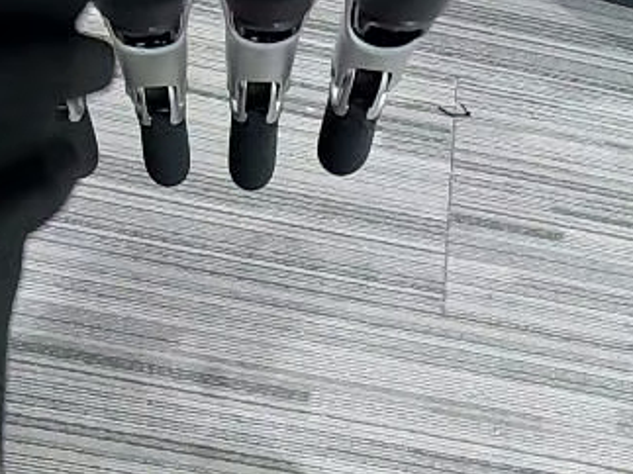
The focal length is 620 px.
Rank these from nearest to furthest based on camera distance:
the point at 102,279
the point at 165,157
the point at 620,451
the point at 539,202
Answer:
1. the point at 165,157
2. the point at 102,279
3. the point at 620,451
4. the point at 539,202

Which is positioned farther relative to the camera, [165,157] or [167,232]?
[167,232]

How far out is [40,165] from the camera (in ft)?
0.216

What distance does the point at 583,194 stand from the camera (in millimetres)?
765

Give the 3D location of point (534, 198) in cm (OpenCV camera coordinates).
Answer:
(23.4, -3.7, 74.6)

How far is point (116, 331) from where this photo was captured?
55.1 cm

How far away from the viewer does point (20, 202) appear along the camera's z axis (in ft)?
0.210

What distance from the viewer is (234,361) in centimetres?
57.2

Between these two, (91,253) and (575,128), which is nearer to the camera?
(91,253)

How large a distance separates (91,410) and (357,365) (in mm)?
258

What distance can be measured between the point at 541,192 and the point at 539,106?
11.4cm

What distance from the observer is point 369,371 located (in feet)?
1.989

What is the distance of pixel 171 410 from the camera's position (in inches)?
21.07

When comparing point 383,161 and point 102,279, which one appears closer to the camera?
point 102,279

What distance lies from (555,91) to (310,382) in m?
0.473

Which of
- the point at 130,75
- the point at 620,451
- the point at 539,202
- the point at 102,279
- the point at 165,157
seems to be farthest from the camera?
the point at 539,202

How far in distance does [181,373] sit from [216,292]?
88 mm

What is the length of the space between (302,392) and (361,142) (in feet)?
1.445

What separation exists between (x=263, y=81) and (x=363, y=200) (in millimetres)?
516

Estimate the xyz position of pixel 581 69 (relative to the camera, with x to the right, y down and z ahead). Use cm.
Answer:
(30.8, -19.3, 84.1)

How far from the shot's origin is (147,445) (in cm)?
51.6

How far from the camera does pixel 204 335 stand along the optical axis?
0.574 metres

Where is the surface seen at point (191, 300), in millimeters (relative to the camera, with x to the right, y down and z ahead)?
(-120, 61, 585)
